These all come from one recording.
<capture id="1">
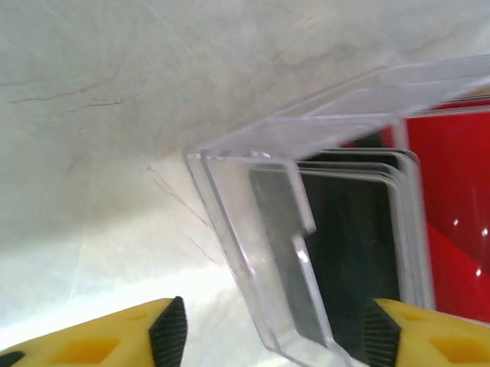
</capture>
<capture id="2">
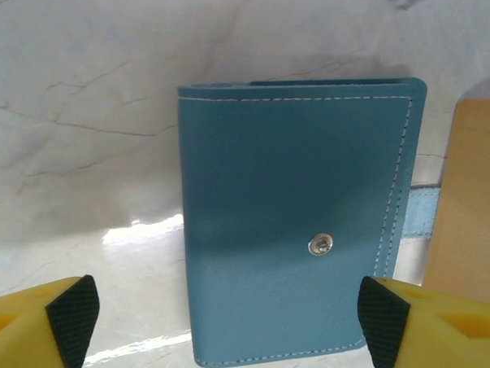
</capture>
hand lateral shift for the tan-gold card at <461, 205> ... right 8.8 cm
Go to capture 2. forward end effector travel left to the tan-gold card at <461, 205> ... 3.3 cm
